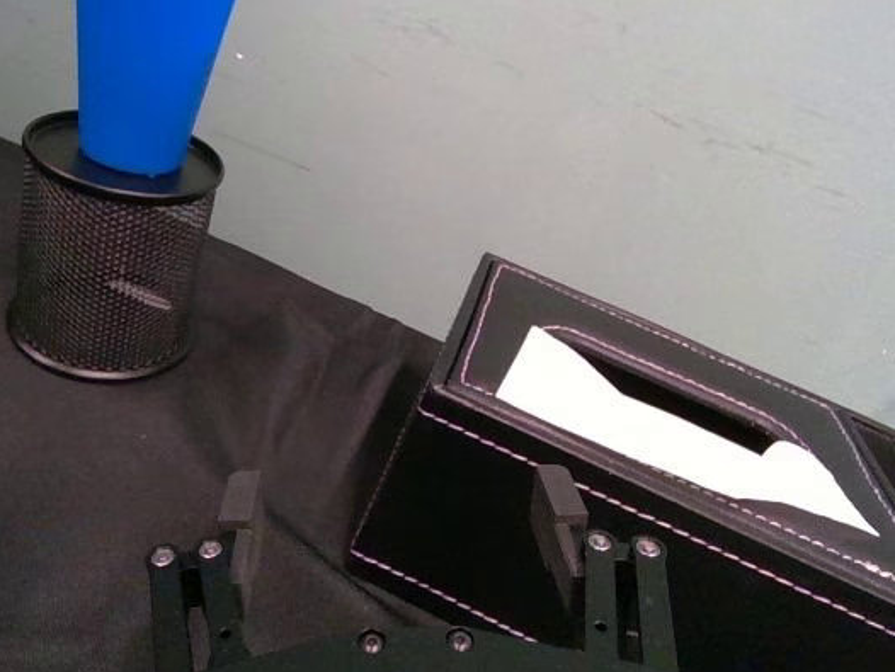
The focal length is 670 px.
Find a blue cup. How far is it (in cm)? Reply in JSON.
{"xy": [155, 7], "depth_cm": 23.9}
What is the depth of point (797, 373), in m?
0.668
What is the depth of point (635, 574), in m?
0.128
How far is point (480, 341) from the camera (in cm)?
24.6
